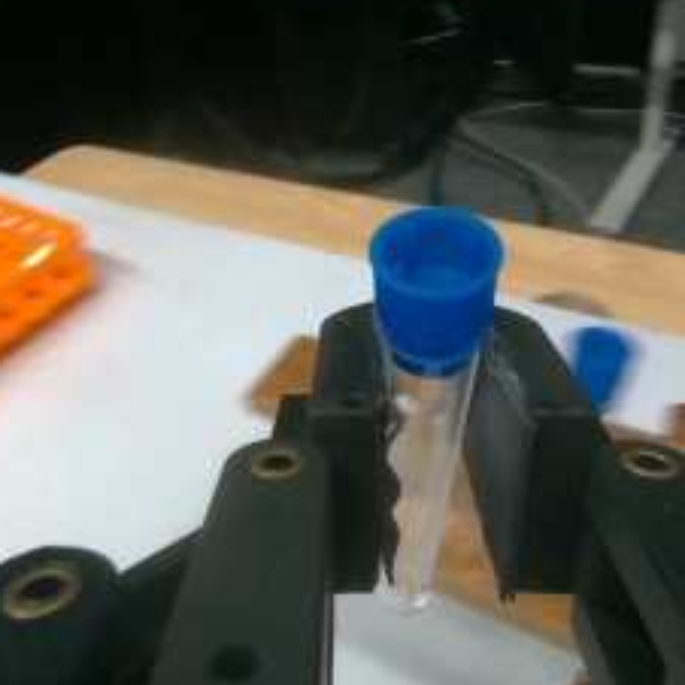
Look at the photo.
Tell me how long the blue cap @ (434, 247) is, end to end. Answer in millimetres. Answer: approximately 19 mm
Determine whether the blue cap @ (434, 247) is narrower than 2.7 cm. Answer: yep
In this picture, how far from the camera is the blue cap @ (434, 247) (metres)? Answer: approximately 0.075 m
